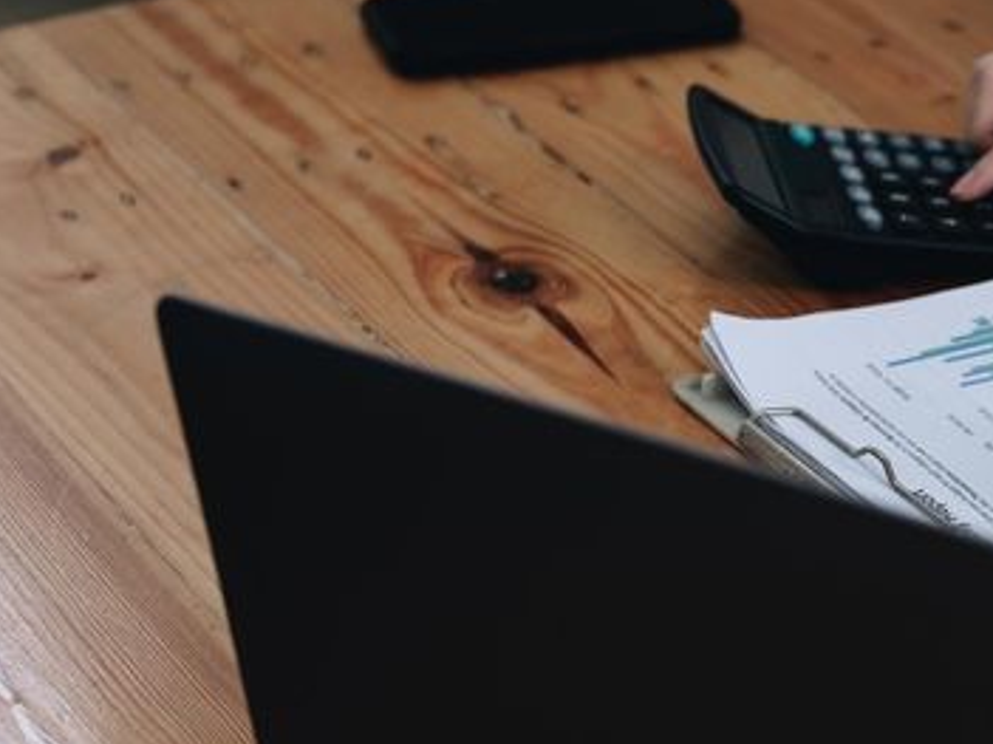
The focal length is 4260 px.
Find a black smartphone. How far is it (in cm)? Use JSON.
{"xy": [547, 18], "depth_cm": 173.2}
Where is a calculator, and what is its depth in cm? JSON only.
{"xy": [869, 199], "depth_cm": 152.1}
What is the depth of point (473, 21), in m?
1.727
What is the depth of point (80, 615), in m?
1.308
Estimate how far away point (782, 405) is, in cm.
139.0
